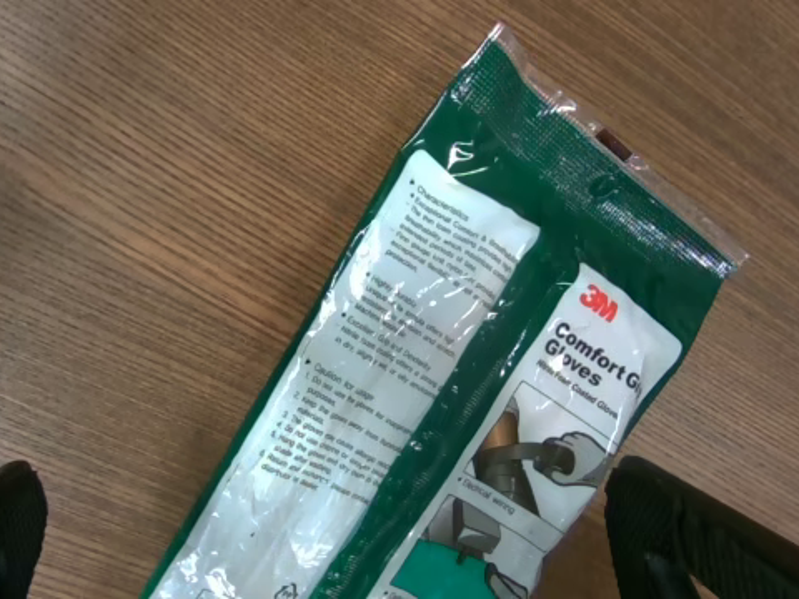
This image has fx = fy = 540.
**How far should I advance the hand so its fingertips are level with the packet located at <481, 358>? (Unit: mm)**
roughly 87 millimeters

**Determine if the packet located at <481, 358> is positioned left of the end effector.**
no

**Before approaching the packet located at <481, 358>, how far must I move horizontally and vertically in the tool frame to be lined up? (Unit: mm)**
54 millimeters right, then 27 millimeters down

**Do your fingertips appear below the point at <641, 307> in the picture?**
yes

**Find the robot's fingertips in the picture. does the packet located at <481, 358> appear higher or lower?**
higher

